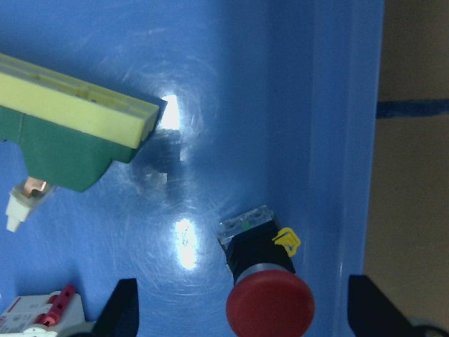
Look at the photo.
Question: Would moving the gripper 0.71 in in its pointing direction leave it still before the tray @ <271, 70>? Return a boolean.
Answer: True

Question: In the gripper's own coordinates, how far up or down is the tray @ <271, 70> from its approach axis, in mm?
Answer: 102 mm up

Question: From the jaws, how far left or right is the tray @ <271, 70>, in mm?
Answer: 18 mm to the right

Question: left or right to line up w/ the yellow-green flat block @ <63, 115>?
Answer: Left

